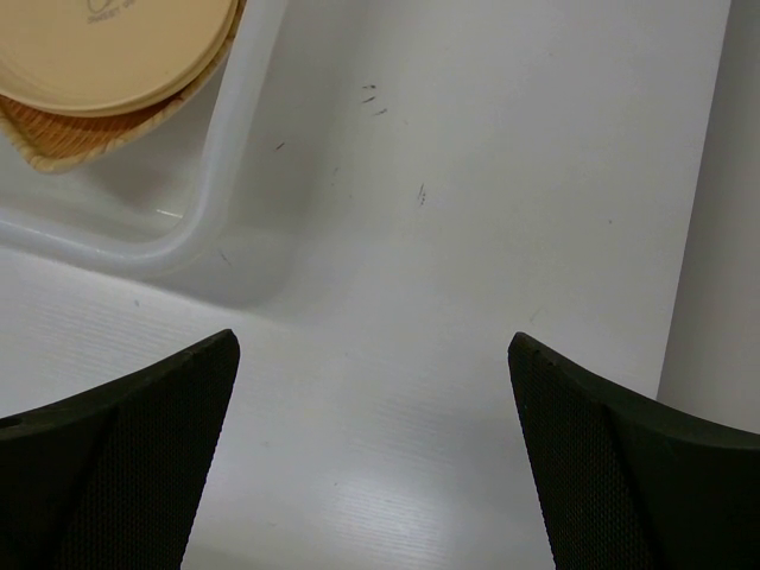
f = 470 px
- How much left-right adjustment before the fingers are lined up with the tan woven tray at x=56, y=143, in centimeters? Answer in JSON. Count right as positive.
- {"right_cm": -21.4}
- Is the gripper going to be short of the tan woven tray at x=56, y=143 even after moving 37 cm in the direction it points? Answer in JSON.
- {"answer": false}
